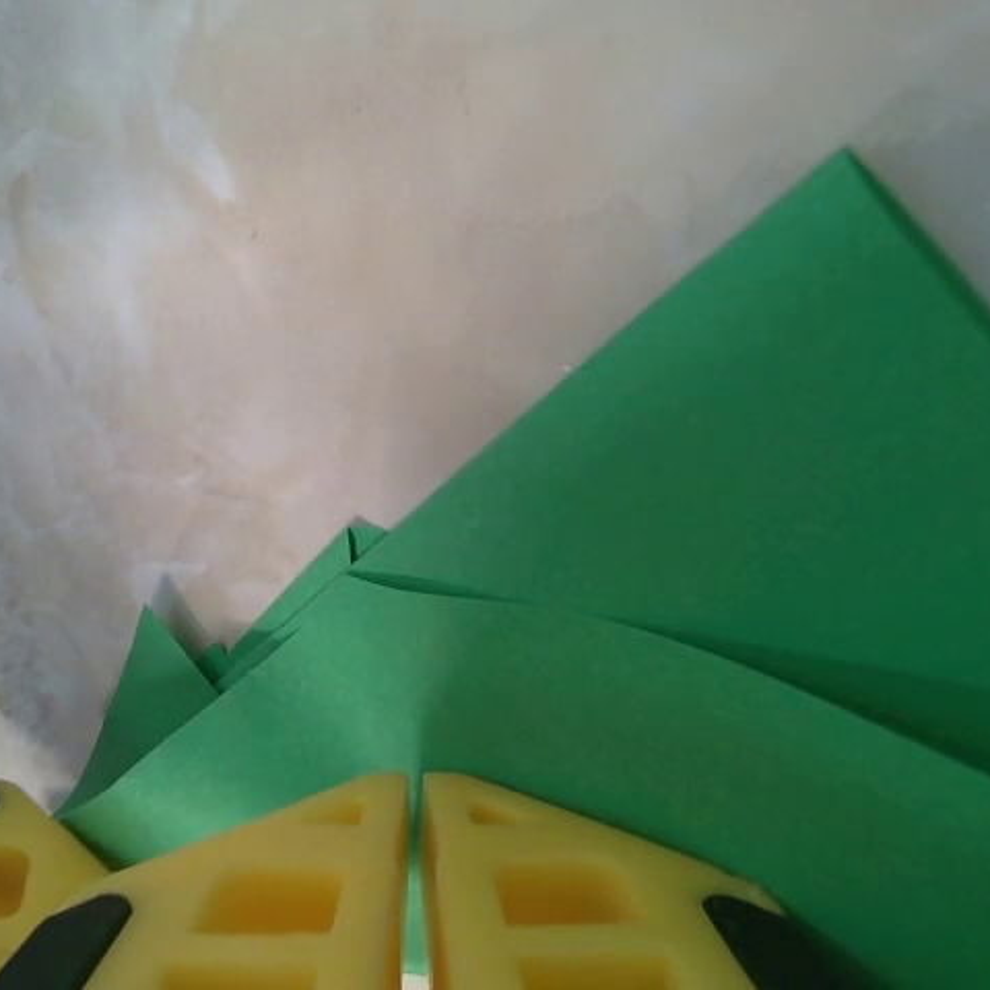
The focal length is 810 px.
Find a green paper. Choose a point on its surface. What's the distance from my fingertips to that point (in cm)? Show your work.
Where the fingertips would meet: pixel (422, 810), depth: about 9.3 cm
Green paper: pixel (809, 469), depth: about 6.0 cm
Forward = object depth - fingertip depth = 6.0 - 9.3 = -3.3 cm
Right of the fingertips: about 2.8 cm
Down from the fingertips: about -3.8 cm
Straight-line distance = sqrt(forward^2 + right^2 + down^2) = sqrt((-3.3)^2 + 2.8^2 + (-3.8)^2) = 5.8 cm
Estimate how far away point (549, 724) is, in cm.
8.0
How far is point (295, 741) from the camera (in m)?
0.108
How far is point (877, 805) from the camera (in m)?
0.061
